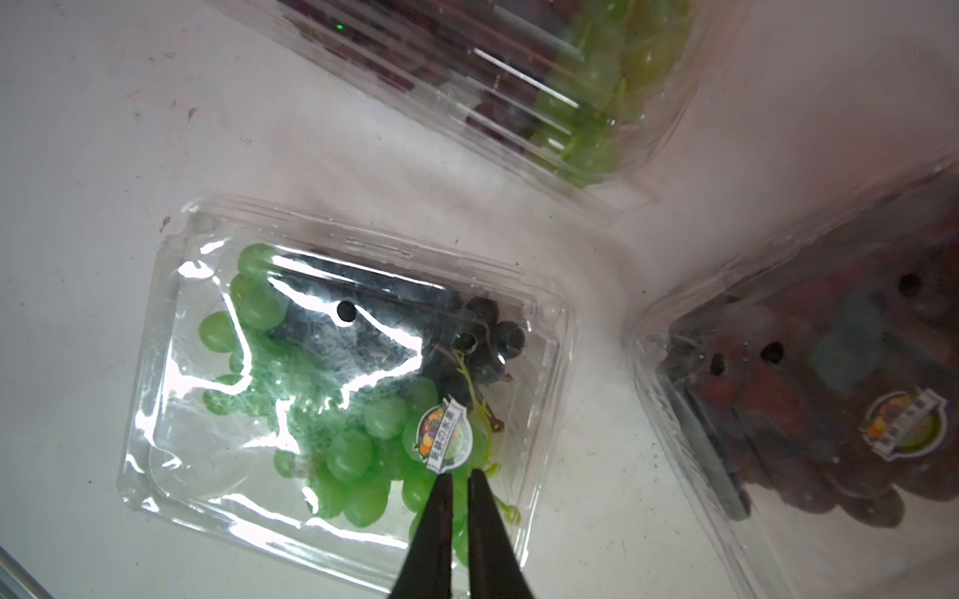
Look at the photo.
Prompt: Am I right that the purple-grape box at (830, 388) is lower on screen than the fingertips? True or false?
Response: false

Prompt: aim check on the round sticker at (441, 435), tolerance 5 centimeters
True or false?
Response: true

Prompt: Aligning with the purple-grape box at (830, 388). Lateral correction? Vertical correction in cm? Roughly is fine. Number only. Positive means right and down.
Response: (13, -1)

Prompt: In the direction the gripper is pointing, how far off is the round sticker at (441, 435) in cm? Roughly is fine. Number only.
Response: 4

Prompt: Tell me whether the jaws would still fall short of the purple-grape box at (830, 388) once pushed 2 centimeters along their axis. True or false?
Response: true

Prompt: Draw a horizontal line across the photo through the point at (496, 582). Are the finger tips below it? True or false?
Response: false

